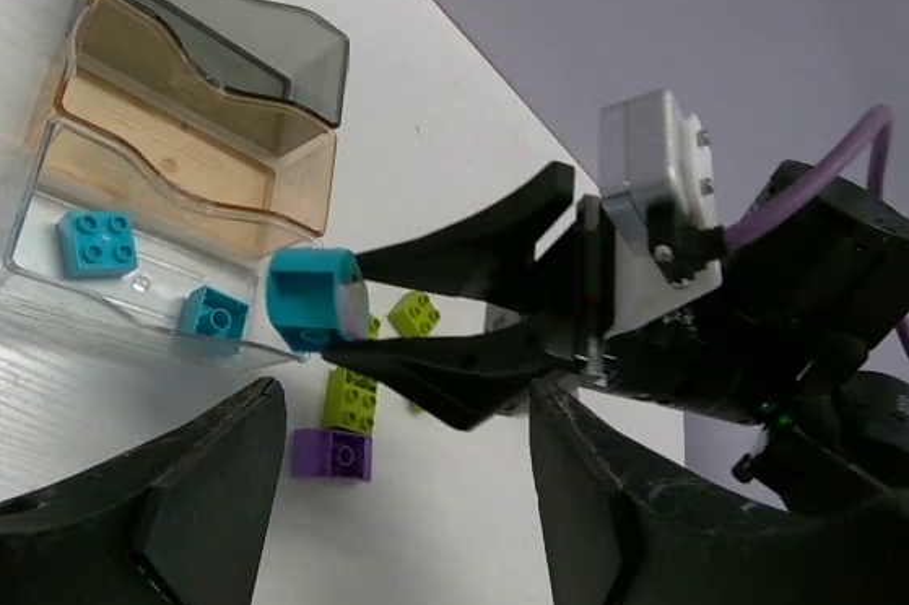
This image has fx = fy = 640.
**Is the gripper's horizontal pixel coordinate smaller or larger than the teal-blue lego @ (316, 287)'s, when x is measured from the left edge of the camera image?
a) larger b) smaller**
a

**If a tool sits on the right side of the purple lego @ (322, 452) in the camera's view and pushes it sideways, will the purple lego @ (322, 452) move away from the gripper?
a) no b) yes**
b

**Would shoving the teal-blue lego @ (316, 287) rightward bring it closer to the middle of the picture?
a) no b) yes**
b

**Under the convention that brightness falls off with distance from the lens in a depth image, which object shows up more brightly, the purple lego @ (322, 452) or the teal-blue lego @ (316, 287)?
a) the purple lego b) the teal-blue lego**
b

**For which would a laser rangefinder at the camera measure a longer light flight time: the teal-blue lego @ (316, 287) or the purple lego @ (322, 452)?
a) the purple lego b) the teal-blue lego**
a

